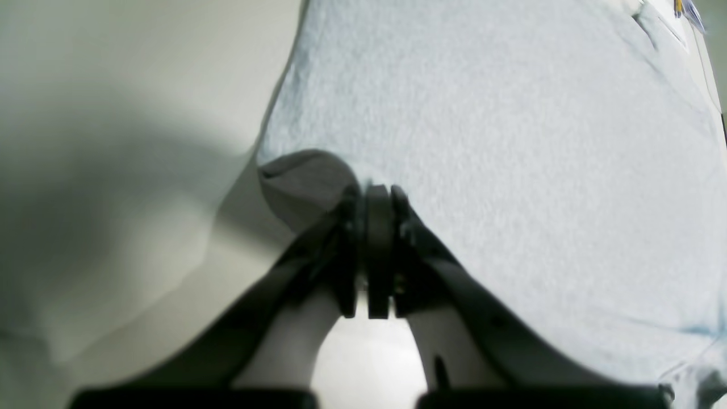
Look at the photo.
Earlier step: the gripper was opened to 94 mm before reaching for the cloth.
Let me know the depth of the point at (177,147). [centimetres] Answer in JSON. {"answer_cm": 17.5}
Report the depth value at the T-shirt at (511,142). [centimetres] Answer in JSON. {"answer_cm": 27.1}
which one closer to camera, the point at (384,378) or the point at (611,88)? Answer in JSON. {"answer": "point at (384,378)"}
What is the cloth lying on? a plain, pale flat surface
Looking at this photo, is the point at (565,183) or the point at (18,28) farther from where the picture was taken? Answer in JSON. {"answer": "point at (565,183)"}
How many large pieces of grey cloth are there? There is one large piece of grey cloth.
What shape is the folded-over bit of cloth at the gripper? roughly triangular
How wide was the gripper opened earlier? The gripper was opened to 94 mm.
